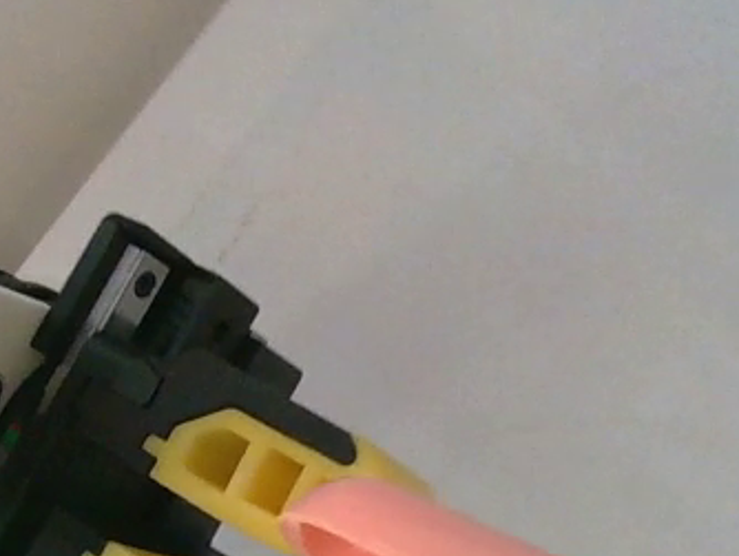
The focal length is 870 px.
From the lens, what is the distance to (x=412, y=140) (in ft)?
1.463

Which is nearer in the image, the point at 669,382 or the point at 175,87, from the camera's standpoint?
the point at 669,382

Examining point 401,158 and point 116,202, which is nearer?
point 401,158

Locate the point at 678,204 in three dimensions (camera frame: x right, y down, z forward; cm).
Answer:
(11.4, -2.6, 33.9)

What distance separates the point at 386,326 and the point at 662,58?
0.159 meters

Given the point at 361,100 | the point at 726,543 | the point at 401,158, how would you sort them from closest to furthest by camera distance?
the point at 726,543 → the point at 401,158 → the point at 361,100

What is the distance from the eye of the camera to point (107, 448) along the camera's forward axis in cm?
17.3

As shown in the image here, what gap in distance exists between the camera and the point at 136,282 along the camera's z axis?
0.603 feet

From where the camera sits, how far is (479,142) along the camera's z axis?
0.418 metres

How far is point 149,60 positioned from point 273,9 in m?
0.148

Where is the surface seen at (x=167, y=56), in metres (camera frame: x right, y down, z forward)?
(-0.163, -0.176, 0.707)

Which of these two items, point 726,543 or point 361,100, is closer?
point 726,543

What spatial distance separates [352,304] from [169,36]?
1.265ft

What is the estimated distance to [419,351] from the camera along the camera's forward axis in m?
0.373

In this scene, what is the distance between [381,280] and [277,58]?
0.713 feet

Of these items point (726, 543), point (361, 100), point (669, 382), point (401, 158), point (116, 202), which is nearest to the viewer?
point (726, 543)

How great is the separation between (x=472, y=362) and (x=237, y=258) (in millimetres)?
177

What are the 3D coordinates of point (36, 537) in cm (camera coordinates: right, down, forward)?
(-6.6, 5.1, 16.4)

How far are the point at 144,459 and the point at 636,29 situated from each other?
31.7 centimetres

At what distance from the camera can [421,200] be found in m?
0.421

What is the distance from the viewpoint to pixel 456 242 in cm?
39.4

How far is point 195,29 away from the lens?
2.333 feet

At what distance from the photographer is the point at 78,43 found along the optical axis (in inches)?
26.05
